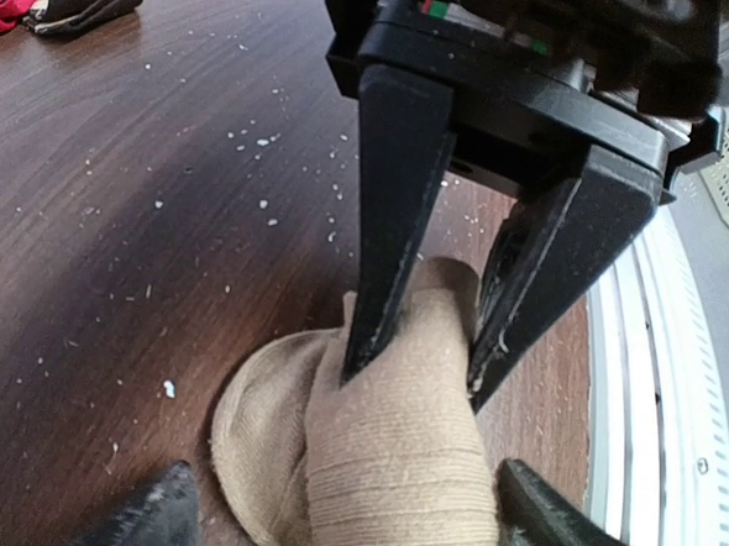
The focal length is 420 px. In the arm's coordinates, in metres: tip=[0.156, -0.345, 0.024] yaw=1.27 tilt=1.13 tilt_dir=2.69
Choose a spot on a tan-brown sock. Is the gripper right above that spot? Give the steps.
Tan-brown sock: at (400, 479)
Spot straight below the gripper: (348, 479)
Gap right in the picture: about 0.001 m
Gap up in the picture: about -0.005 m
Picture right, in the arm's axes = (cos(yaw), sin(yaw)) = (cos(1.27), sin(1.27)) = (0.296, 0.955)
Picture up, in the arm's axes = (-sin(yaw), cos(yaw)) = (-0.955, 0.296)
Move = gap right * picture right + gap up * picture up = 0.001 * (0.296, 0.955) + (-0.005) * (-0.955, 0.296) = (0.005, -0.001) m
Goal = tip + move = (0.156, -0.345) + (0.005, -0.001) = (0.161, -0.346) m
Length of the move = sqrt(0.005^2 + (-0.001)^2) = 0.005 m
Lined up (within 0.02 m)? 0.005 < 0.02, so yes
